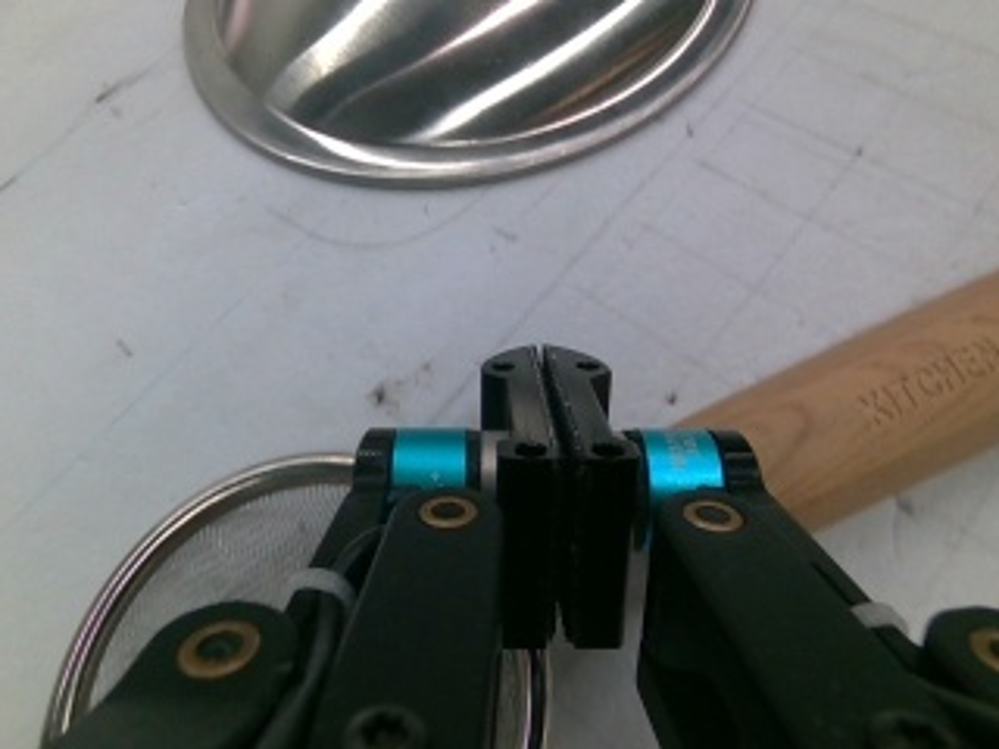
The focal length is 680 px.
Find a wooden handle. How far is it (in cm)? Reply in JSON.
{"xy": [938, 388], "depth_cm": 9.9}
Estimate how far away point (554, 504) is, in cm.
7.5
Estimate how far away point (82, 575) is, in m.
0.12
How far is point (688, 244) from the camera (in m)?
0.13
